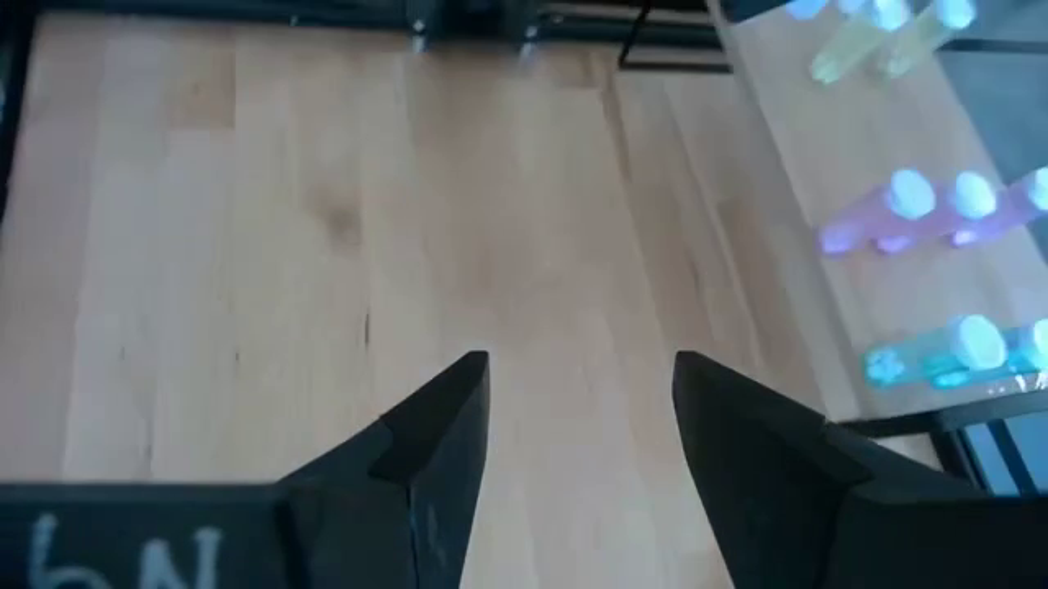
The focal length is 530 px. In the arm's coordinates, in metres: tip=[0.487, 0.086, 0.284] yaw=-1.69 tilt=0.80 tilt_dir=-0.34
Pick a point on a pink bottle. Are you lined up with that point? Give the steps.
Pink bottle: at (896, 203)
Going straight down, the gripper lands at: (448, 480)
Error right in the image ≈ 0.213 m
Error up in the image ≈ 0.128 m
Image right, in the arm's axes = (cos(yaw), sin(yaw)) = (cos(-1.69), sin(-1.69)) = (-0.119, -0.993)
Image up, in the arm's axes = (-sin(yaw), cos(yaw)) = (0.993, -0.119)
Move = error right × image right + error up × image up = 0.213 × (-0.119, -0.993) + 0.128 × (0.993, -0.119) = (0.102, -0.227) m
Goal = tip + move = (0.487, 0.086) + (0.102, -0.227) = (0.589, -0.141) m
Distance to move = √(0.102² + (-0.227)²) = 0.249 m
Lined up (within 0.02 m)? 0.249 ≥ 0.02, so no
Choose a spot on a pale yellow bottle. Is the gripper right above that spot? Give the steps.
Pale yellow bottle: at (907, 48)
Going straight down, the gripper lands at: (448, 480)
Error right in the image ≈ 0.307 m
Error up in the image ≈ 0.294 m
Image right, in the arm's axes = (cos(yaw), sin(yaw)) = (cos(-1.69), sin(-1.69)) = (-0.119, -0.993)
Image up, in the arm's axes = (-sin(yaw), cos(yaw)) = (0.993, -0.119)
Move = error right × image right + error up × image up = 0.307 × (-0.119, -0.993) + 0.294 × (0.993, -0.119) = (0.255, -0.340) m
Goal = tip + move = (0.487, 0.086) + (0.255, -0.340) = (0.742, -0.254) m
Distance to move = √(0.255² + (-0.340)²) = 0.425 m
Lined up (within 0.02 m)? 0.425 ≥ 0.02, so no
